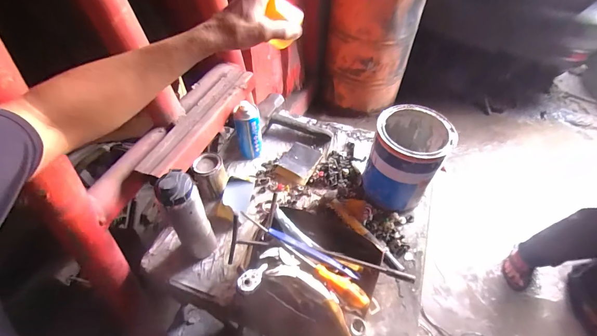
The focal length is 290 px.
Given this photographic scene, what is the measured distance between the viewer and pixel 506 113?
6.853ft

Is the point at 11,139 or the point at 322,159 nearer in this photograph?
the point at 11,139

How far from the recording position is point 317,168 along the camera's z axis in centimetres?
82.2

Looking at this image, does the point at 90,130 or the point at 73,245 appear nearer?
the point at 90,130

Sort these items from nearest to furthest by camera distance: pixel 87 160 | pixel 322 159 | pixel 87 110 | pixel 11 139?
pixel 11 139
pixel 87 110
pixel 322 159
pixel 87 160

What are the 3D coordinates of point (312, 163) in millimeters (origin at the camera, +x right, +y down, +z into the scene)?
(39, -14, 822)

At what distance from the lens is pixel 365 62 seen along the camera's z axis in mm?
1788

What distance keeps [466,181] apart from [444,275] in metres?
0.62

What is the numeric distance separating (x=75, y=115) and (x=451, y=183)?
1772mm

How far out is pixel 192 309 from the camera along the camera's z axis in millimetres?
1262

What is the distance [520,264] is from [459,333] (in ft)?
1.51

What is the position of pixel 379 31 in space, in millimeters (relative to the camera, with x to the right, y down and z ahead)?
(439, -734, 1578)

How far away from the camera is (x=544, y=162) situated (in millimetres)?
1933

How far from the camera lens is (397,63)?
1.81 m

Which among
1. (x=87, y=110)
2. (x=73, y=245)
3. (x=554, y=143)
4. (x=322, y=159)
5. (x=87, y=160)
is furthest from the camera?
(x=554, y=143)

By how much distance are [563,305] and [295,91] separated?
5.598 ft

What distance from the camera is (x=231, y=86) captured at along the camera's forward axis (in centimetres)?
77.2

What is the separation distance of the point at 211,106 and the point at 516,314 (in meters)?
1.51

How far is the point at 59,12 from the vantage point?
0.56 m

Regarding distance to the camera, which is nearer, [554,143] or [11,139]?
[11,139]

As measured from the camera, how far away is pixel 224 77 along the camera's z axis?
801 millimetres

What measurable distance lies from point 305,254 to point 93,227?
1.311 feet

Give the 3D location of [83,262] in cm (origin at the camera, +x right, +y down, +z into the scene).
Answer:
(-43.4, 19.0, 59.0)
